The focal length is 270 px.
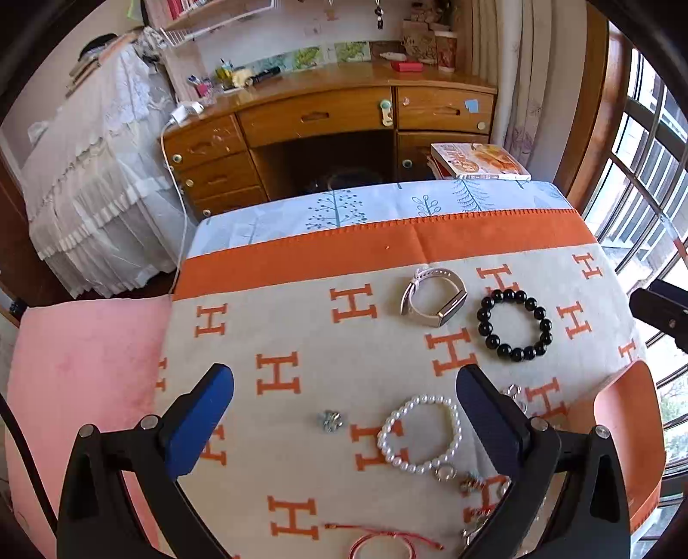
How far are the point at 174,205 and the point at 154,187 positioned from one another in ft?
0.429

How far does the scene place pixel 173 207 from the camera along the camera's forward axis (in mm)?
928

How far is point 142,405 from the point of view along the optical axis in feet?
1.216

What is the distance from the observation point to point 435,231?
0.321 meters

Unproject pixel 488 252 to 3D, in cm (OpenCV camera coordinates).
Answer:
(18.3, -4.9, 29.3)

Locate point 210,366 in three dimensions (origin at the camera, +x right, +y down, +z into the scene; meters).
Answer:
(-0.148, 0.084, 0.264)

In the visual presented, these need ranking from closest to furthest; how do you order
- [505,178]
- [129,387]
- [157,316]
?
1. [129,387]
2. [157,316]
3. [505,178]

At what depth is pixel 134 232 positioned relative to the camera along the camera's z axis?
923mm

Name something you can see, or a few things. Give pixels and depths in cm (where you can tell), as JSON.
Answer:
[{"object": "red cord bracelet", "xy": [382, 544]}, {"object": "pink cover", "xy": [86, 357]}, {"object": "orange-and-beige H-pattern blanket", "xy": [300, 326], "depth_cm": 27.7}, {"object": "small flower stud", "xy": [330, 421], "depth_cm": 22.0}, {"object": "pearl bracelet", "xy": [419, 434]}]

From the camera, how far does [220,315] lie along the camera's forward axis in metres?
0.298

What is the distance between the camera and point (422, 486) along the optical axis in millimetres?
176

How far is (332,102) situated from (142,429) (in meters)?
0.858

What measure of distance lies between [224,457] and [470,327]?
28.4 cm

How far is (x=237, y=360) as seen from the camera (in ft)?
0.865

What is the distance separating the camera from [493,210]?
12.95 inches

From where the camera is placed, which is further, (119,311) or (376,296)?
(119,311)

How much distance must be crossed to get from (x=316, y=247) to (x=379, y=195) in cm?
13.3

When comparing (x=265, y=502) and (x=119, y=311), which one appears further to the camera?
(x=119, y=311)
